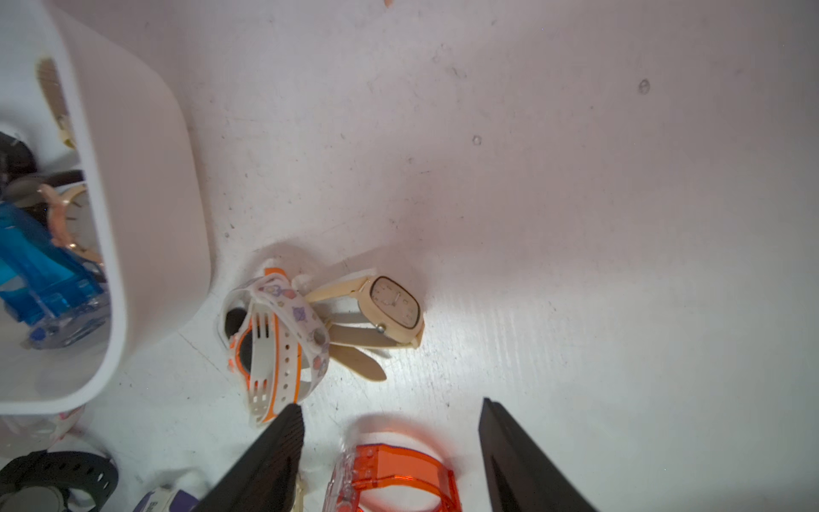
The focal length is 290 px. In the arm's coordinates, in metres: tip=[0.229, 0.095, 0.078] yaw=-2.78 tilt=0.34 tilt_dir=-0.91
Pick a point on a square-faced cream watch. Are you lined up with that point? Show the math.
Square-faced cream watch: at (394, 303)
Going straight down, the gripper lands at: (414, 332)
Gap right in the image ≈ -0.009 m
Gap up in the image ≈ 0.022 m
Image right, in the arm's axes = (cos(yaw), sin(yaw)) = (cos(-2.78), sin(-2.78)) = (-0.935, -0.354)
Image up, in the arm's axes = (-sin(yaw), cos(yaw)) = (0.354, -0.935)
Move = gap right * image right + gap up * image up = -0.009 * (-0.935, -0.354) + 0.022 * (0.354, -0.935) = (0.016, -0.017) m
New position = tip + move = (0.229, 0.095) + (0.016, -0.017) = (0.245, 0.078) m
Distance to move = sqrt(0.016^2 + (-0.017)^2) = 0.023 m
Lined up (within 0.02 m)? 0.023 >= 0.02, so no
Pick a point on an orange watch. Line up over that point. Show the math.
Orange watch: at (390, 466)
Going straight down, the gripper lands at: (414, 332)
Gap right in the image ≈ -0.012 m
Gap up in the image ≈ -0.065 m
Image right, in the arm's axes = (cos(yaw), sin(yaw)) = (cos(-2.78), sin(-2.78)) = (-0.935, -0.354)
Image up, in the arm's axes = (-sin(yaw), cos(yaw)) = (0.354, -0.935)
Move = gap right * image right + gap up * image up = -0.012 * (-0.935, -0.354) + (-0.065) * (0.354, -0.935) = (-0.012, 0.065) m
New position = tip + move = (0.229, 0.095) + (-0.012, 0.065) = (0.217, 0.160) m
Distance to move = sqrt((-0.012)^2 + 0.065^2) = 0.066 m
Already lined up (within 0.02 m)? 0.066 >= 0.02, so no
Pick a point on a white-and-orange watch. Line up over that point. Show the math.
White-and-orange watch: at (261, 350)
Going straight down, the gripper lands at: (414, 332)
Gap right in the image ≈ -0.080 m
Gap up in the image ≈ -0.004 m
Image right, in the arm's axes = (cos(yaw), sin(yaw)) = (cos(-2.78), sin(-2.78)) = (-0.935, -0.354)
Image up, in the arm's axes = (-sin(yaw), cos(yaw)) = (0.354, -0.935)
Move = gap right * image right + gap up * image up = -0.080 * (-0.935, -0.354) + (-0.004) * (0.354, -0.935) = (0.073, 0.032) m
New position = tip + move = (0.229, 0.095) + (0.073, 0.032) = (0.302, 0.127) m
Distance to move = sqrt(0.073^2 + 0.032^2) = 0.080 m
Already lined up (within 0.02 m)? 0.080 >= 0.02, so no
